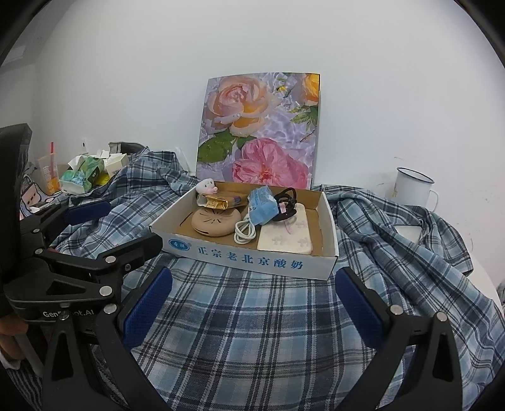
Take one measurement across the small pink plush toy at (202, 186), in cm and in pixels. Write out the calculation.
Actual size ~ 3.7 cm
Opposite edges: (195, 186), (215, 186)
Size in pixels = 215 - 195 = 20 px
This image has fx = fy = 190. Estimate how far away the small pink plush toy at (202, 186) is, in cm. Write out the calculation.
Distance = focal length * actual size / size in pixels = 190 * 3.7 / 20 = 35.1 cm
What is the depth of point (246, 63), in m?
0.420
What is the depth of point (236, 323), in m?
0.166
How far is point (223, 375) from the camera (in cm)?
11.6
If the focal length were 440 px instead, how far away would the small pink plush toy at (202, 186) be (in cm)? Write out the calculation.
Distance = focal length * actual size / size in pixels = 440 * 3.7 / 20 = 81.4 cm
